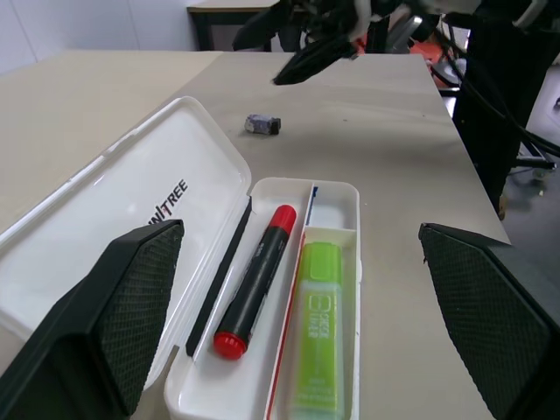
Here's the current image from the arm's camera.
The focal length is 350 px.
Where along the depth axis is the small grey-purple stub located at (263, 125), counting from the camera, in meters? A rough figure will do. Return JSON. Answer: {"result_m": 0.38}
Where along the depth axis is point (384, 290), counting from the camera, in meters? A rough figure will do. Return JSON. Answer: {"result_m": 0.22}
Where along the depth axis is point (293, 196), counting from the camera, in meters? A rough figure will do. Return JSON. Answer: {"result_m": 0.29}
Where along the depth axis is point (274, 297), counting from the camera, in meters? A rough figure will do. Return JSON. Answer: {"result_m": 0.21}
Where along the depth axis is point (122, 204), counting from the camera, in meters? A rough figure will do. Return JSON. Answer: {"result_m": 0.17}
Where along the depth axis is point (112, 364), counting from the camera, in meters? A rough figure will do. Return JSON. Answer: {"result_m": 0.06}
